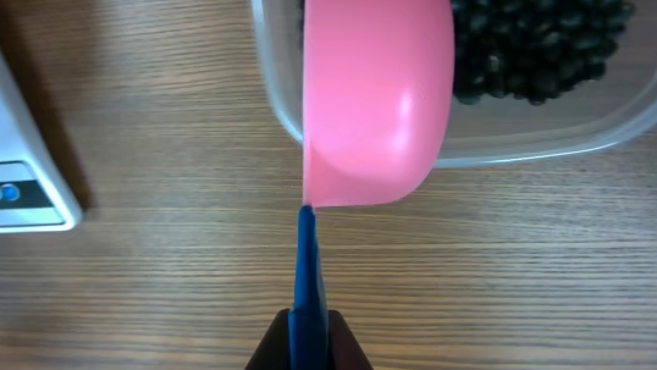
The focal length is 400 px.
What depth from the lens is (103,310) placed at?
13.62 inches

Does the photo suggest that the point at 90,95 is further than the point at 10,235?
No

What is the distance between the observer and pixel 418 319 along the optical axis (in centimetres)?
32.0

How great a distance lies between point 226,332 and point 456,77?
28.2 centimetres

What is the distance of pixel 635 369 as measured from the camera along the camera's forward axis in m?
0.328

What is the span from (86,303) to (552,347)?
398 mm

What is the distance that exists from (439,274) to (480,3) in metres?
0.186

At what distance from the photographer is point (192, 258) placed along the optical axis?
0.305 metres

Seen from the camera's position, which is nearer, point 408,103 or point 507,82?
point 408,103

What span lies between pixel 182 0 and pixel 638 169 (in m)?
0.282

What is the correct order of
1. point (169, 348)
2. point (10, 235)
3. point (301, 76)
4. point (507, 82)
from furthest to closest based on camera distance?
1. point (169, 348)
2. point (10, 235)
3. point (507, 82)
4. point (301, 76)

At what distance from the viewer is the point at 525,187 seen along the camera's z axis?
25.4 centimetres

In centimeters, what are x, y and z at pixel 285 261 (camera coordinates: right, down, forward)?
(-3.3, 5.8, 30.0)

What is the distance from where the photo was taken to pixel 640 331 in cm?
30.8

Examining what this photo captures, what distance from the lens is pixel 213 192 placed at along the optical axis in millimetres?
273

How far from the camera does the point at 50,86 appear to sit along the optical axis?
24.2 centimetres

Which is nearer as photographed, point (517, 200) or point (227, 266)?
point (517, 200)

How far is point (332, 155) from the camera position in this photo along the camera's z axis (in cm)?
10.6

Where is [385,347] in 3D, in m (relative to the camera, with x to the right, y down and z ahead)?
(0.048, 0.138, 0.338)

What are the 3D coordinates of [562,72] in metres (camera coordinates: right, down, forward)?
(0.103, -0.050, 0.178)

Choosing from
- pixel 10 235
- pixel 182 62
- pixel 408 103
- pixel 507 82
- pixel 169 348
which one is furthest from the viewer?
pixel 169 348

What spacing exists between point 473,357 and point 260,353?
320 millimetres

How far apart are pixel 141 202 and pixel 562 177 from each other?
0.283 meters
